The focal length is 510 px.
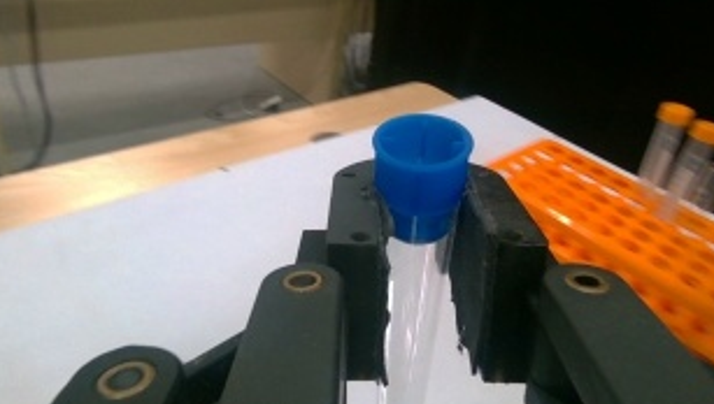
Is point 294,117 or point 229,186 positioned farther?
point 294,117

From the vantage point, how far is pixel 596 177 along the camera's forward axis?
1.491 ft

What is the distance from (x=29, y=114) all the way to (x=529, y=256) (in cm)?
168.0

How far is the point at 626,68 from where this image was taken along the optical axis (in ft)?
3.50

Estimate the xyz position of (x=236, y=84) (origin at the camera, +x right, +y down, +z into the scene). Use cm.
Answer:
(-49.6, -48.3, 207.4)

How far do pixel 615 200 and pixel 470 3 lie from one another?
1.14 meters

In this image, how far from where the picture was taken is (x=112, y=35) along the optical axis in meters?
1.45

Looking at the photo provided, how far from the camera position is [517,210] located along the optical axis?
89 millimetres

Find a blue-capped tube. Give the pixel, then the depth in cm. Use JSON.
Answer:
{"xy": [412, 268], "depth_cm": 10.5}

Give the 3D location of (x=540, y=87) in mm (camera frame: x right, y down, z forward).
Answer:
(464, -291, 1265)

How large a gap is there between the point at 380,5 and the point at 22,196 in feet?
4.11

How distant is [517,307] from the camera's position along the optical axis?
8.1cm

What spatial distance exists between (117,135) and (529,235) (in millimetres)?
1817

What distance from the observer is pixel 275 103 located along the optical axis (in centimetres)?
201.0

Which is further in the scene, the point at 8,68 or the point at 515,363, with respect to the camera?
the point at 8,68

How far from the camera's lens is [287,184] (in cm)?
45.8

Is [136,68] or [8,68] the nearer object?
[8,68]

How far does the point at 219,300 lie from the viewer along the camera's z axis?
0.34 metres
